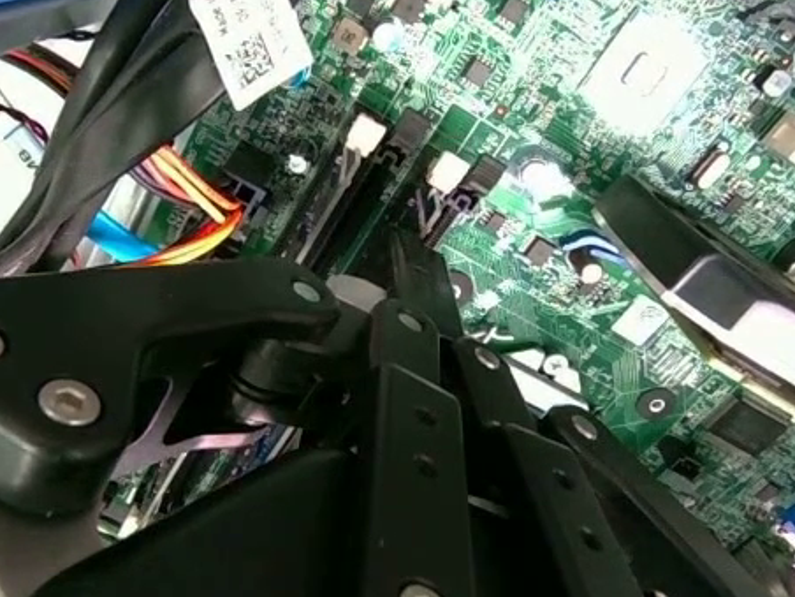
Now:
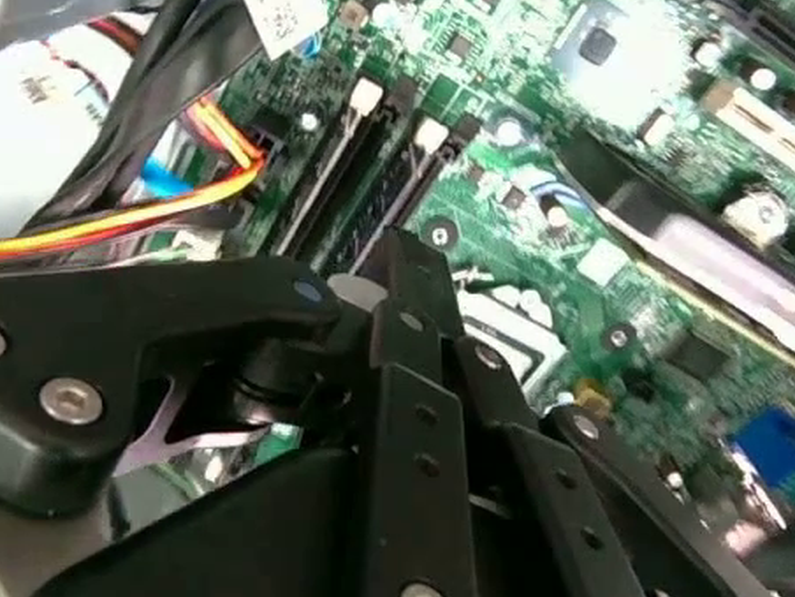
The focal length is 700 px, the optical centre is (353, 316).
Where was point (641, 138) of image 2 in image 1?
[691, 181]
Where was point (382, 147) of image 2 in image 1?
[385, 190]
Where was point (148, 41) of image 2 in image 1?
[84, 76]
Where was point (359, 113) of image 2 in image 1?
[358, 155]
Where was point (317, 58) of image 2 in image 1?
[307, 87]
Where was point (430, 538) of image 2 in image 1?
on the gripper
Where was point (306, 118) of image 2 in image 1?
[294, 160]
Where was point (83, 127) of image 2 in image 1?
[16, 177]
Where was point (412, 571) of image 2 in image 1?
on the gripper
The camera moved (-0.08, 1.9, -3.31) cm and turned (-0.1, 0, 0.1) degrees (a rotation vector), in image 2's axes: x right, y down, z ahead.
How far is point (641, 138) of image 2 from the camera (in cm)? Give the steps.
Same point in image 1: (691, 181)
Lens distortion: small
Without the rotation = (691, 181) rotated by (0.1, 0, -0.1) degrees = (691, 179)
Shift in x = 691 - 641 = 50 px
Pixels from centre = 691 - 353 = 338 px
Depth = (focal length · move right - pixels from centre · move ahead) / shift = (700 · (-0.08) - 338 · (-3.31)) / 50 = (-56 - (-1118.78)) / 50 = 1062.78 / 50 = 21.3 cm
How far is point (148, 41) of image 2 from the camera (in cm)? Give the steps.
Same point in image 1: (84, 76)
Lens distortion: small
Without the rotation = (84, 76) rotated by (0.1, 0, -0.1) degrees = (83, 75)
Shift in x = 83 - 148 = -65 px
Pixels from centre = 83 - 353 = -270 px
Depth = (focal length · move right - pixels from centre · move ahead) / shift = (700 · (-0.08) - (-270) · (-3.31)) / (-65) = (-56 - 893.7) / (-65) = -949.7 / (-65) = 14.6 cm
